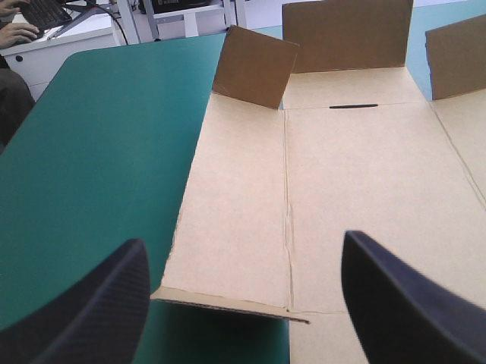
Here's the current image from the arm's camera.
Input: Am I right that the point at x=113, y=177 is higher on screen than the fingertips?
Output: yes
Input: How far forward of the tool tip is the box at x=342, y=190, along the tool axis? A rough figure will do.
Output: 24 centimetres
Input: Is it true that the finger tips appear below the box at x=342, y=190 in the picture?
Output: yes
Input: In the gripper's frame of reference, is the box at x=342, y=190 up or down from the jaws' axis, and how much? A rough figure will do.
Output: down 9 centimetres
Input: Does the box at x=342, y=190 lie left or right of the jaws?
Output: right
